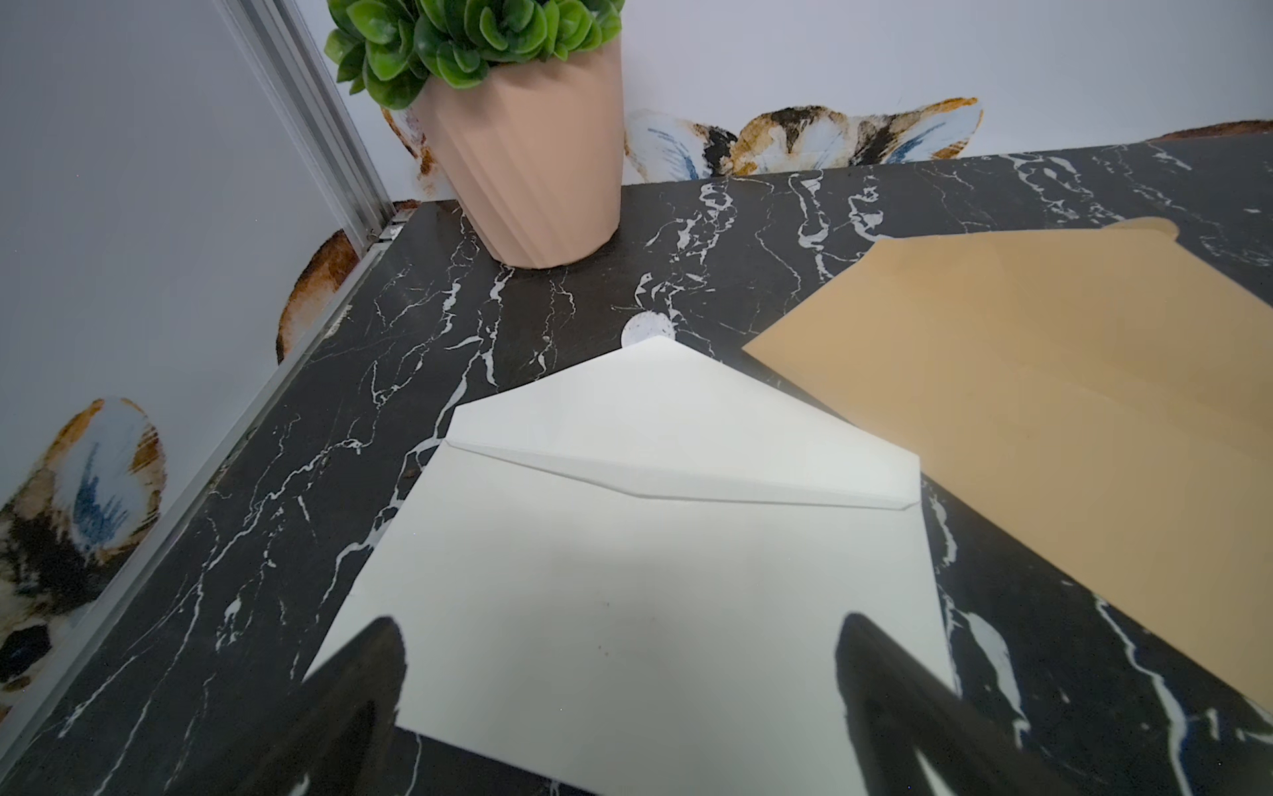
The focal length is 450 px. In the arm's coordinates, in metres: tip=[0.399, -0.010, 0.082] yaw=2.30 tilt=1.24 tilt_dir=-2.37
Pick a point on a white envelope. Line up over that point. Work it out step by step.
White envelope: pixel (643, 534)
Spot straight below the gripper: (645, 712)
Offset right in the picture ≈ 0.001 m
Offset up in the picture ≈ 0.057 m
Picture right, in the arm's axes = (cos(yaw), sin(yaw)) = (cos(2.30), sin(2.30)) = (-0.666, 0.746)
Picture up, in the arm's axes = (-sin(yaw), cos(yaw)) = (-0.746, -0.666)
Move = offset right · picture right + offset up · picture up = 0.001 · (-0.666, 0.746) + 0.057 · (-0.746, -0.666) = (-0.043, -0.037) m
Target = tip + move = (0.399, -0.010) + (-0.043, -0.037) = (0.356, -0.047) m
Distance to move = √((-0.043)² + (-0.037)²) = 0.057 m
Lined up to begin with (within 0.02 m)? 0.057 ≥ 0.02, so no
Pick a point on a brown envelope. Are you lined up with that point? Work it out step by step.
Brown envelope: pixel (1063, 360)
Spot straight below the gripper: (645, 712)
Offset right in the picture ≈ 0.201 m
Offset up in the picture ≈ 0.123 m
Picture right, in the arm's axes = (cos(yaw), sin(yaw)) = (cos(2.30), sin(2.30)) = (-0.666, 0.746)
Picture up, in the arm's axes = (-sin(yaw), cos(yaw)) = (-0.746, -0.666)
Move = offset right · picture right + offset up · picture up = 0.201 · (-0.666, 0.746) + 0.123 · (-0.746, -0.666) = (-0.226, 0.068) m
Target = tip + move = (0.399, -0.010) + (-0.226, 0.068) = (0.173, 0.058) m
Distance to move = √((-0.226)² + 0.068²) = 0.236 m
Lined up (within 0.02 m)? 0.236 ≥ 0.02, so no
